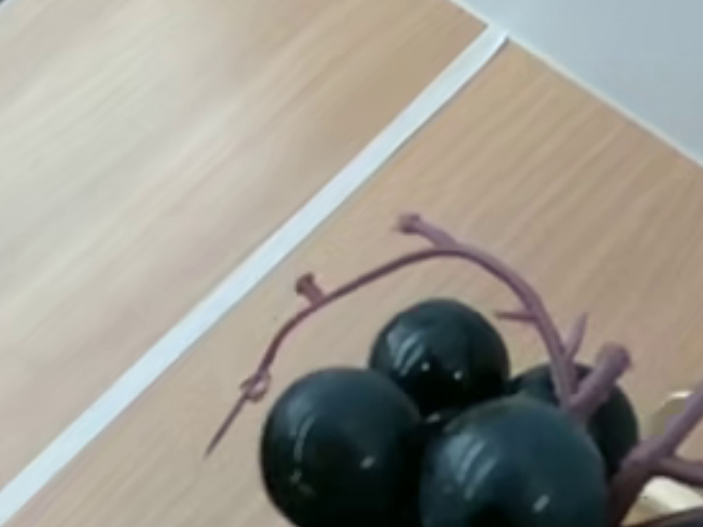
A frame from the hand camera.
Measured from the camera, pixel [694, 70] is 343 millimeters away.
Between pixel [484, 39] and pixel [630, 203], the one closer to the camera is pixel [630, 203].
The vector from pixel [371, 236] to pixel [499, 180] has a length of 57 millimeters.
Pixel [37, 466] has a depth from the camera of 402 millimeters.
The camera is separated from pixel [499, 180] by 405 millimeters.
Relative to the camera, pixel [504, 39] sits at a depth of 440 millimeters.
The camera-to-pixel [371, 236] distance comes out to 410 millimeters.
